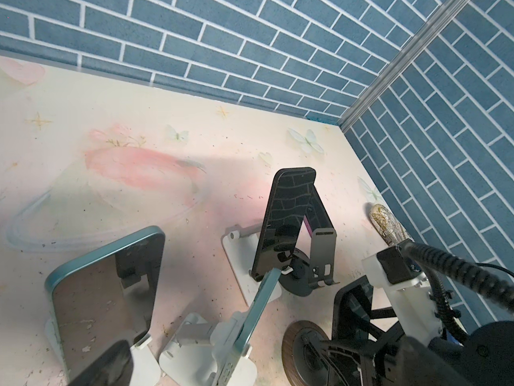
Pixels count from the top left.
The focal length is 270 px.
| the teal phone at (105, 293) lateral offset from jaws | 0.10 m left. |
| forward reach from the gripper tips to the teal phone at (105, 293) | 0.07 m. |
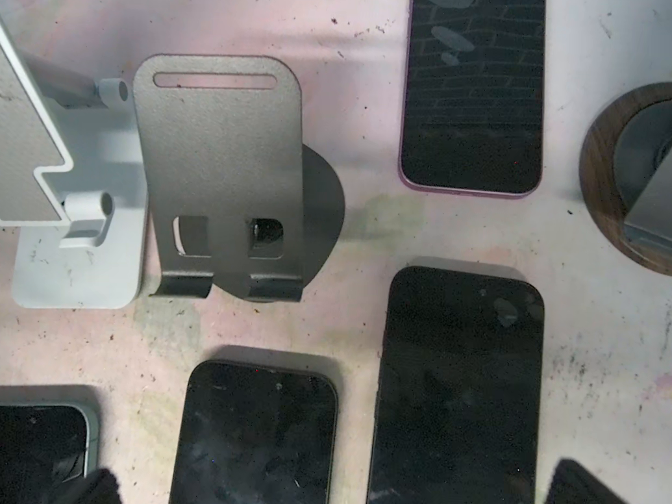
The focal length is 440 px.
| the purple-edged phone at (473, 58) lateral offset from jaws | 0.08 m right. |
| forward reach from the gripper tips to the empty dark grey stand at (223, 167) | 0.09 m. |
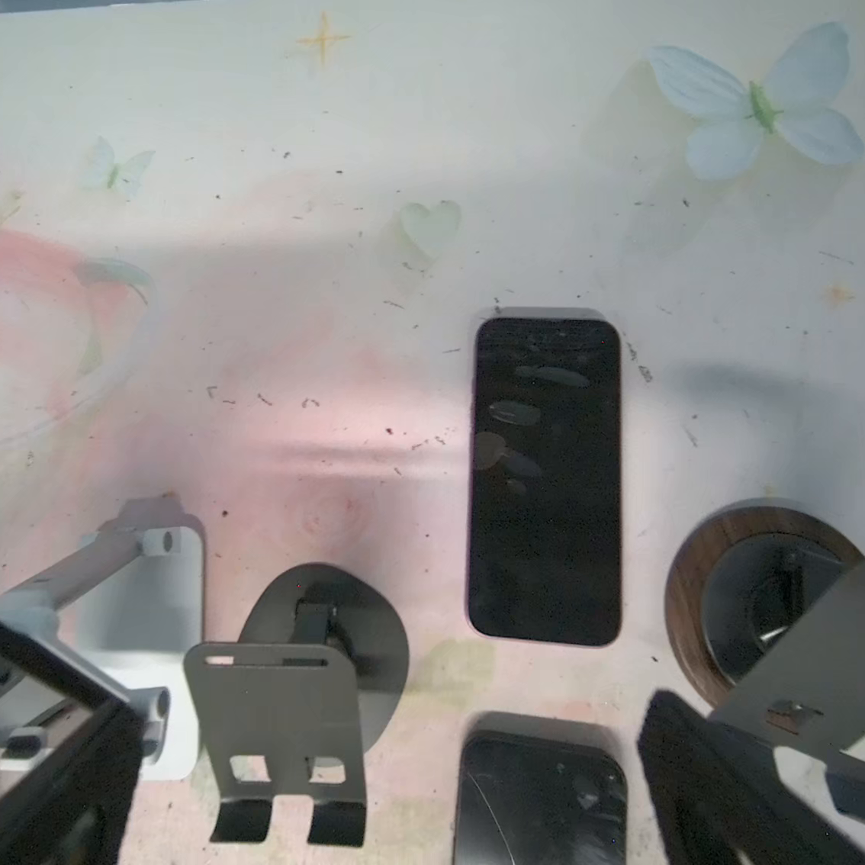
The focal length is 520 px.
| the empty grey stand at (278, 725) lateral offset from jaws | 0.03 m left. |
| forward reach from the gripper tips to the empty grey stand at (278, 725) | 0.06 m. |
